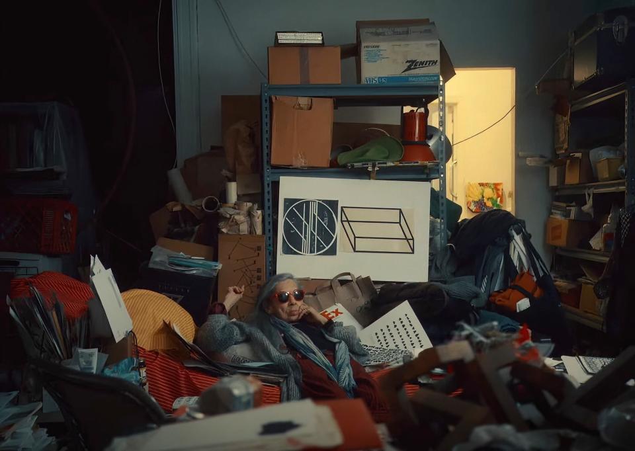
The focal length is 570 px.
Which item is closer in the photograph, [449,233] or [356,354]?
[356,354]

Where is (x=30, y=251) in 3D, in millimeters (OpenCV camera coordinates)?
(-1819, 165, 3578)

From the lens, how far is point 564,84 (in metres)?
3.95

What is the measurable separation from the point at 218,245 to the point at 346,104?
1.41 meters

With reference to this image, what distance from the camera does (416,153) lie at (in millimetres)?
3395

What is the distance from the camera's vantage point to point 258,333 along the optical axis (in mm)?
2371

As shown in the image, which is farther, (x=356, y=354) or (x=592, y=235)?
(x=592, y=235)

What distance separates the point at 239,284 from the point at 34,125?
196 centimetres

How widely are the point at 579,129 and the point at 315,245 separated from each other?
225cm

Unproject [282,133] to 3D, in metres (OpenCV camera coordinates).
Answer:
(-0.21, -0.53, 3.30)

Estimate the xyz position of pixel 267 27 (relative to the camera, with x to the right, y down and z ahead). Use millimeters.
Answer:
(-376, -1493, 4262)

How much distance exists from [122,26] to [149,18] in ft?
0.80

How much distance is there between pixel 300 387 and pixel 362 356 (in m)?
0.45

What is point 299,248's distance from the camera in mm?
3373

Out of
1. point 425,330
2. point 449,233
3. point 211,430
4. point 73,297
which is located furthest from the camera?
point 449,233

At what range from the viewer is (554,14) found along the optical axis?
4.30m

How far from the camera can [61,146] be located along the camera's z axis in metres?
3.92

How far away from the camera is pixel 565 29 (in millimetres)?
4301

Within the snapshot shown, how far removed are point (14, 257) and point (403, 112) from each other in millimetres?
2769

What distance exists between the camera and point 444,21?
169 inches

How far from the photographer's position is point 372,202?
11.2 ft

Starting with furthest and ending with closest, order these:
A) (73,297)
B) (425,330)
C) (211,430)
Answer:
(425,330) > (73,297) > (211,430)

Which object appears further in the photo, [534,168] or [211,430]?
[534,168]
